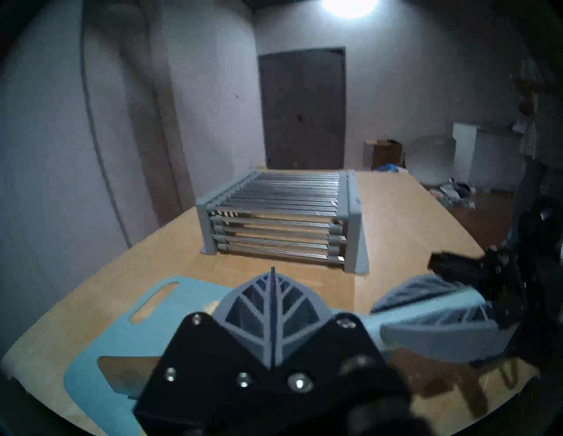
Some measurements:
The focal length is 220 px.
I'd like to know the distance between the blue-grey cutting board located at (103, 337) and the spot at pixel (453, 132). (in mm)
4439 mm.
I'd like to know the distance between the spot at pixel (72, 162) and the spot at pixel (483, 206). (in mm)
3737 mm.
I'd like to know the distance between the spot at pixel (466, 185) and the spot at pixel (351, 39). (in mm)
2909 mm.
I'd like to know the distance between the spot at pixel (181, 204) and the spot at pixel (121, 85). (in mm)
1128 mm.
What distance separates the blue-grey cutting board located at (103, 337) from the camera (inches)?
7.7 in.
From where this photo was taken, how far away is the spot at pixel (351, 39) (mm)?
3106 mm.
